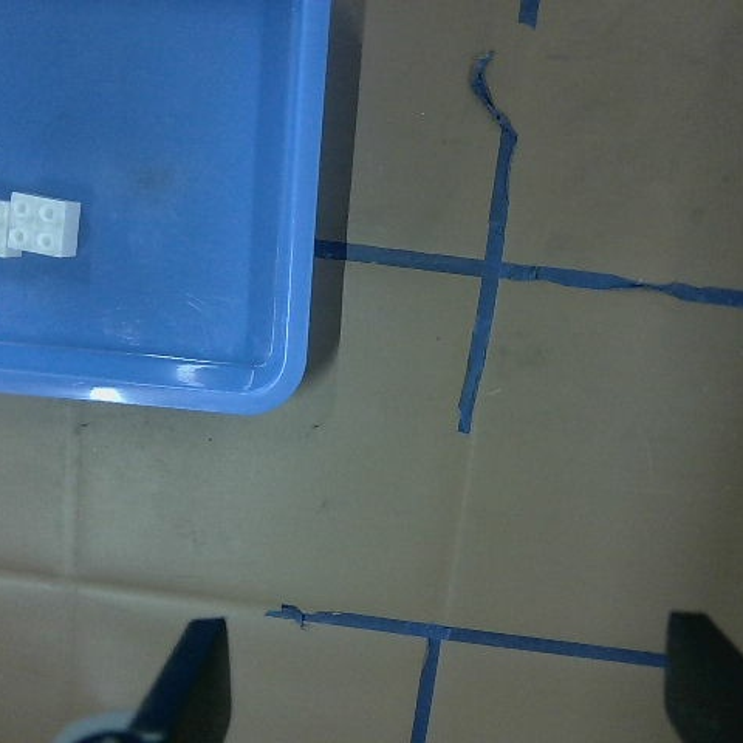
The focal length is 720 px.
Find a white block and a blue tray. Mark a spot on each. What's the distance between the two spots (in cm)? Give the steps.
White block: pixel (41, 223), depth ≈ 41.1 cm
Blue tray: pixel (167, 115), depth ≈ 41.4 cm
Offset across the image ≈ 9.5 cm
Depth offset = 41.4 - 41.1 = 0.3 cm
Straight-line distance = √(offset across the image² + depth offset²) = √(9.5² + 0.3²) = 9.5 cm
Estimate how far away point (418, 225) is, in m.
0.420
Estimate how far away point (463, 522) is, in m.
0.457
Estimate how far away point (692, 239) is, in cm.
41.4
